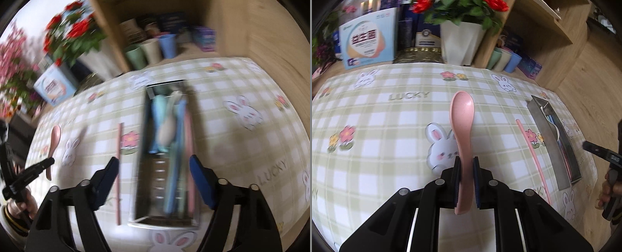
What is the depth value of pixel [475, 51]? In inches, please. Roughly 15.0 inches.
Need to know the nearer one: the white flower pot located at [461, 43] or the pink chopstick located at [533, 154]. The pink chopstick.
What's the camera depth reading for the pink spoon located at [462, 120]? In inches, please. Roughly 5.5 inches.
